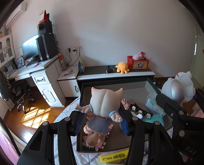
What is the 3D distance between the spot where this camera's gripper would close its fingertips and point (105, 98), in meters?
0.047

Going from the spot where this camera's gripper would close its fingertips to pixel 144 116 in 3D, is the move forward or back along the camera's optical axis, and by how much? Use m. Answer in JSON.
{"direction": "forward", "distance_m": 0.054}

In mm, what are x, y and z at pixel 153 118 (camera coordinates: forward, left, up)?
(170, -149, -98)

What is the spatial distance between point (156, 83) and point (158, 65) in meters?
0.392

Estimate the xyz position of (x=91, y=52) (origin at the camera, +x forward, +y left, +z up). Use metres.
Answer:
(1.177, 0.134, 0.506)

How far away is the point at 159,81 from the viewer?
57.66 inches

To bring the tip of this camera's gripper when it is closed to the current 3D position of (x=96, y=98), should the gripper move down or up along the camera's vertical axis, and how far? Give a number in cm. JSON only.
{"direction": "up", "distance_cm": 1.7}

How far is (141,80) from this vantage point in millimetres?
309

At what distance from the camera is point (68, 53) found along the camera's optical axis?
3.756 feet

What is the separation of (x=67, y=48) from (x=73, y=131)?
1321mm

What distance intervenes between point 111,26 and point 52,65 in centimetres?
102.6

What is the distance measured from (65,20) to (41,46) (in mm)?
553

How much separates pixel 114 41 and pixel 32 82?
210.6 centimetres

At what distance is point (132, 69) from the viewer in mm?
1135

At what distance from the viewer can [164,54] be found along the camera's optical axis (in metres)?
1.170

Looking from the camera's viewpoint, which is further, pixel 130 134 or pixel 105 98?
pixel 105 98

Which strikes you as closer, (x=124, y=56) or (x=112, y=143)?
(x=112, y=143)

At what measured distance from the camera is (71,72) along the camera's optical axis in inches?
41.96

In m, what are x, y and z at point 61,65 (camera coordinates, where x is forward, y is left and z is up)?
(1.125, 0.627, 0.301)

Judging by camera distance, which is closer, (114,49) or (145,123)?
(145,123)

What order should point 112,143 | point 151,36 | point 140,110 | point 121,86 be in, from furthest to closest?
point 151,36
point 121,86
point 140,110
point 112,143

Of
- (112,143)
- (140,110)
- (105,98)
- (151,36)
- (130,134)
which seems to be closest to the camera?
(130,134)

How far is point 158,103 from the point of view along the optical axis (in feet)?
0.283

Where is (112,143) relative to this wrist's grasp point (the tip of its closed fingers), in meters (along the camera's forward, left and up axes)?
(0.030, -0.032, -0.122)

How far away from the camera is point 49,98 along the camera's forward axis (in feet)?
3.311

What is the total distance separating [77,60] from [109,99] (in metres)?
1.262

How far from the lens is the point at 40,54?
793 millimetres
